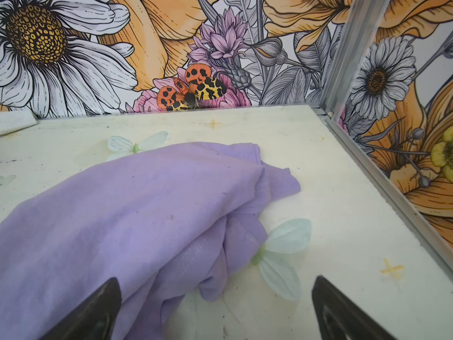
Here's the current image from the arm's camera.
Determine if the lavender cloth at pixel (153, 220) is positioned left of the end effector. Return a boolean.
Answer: True
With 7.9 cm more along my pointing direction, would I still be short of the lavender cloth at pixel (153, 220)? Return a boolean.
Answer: False
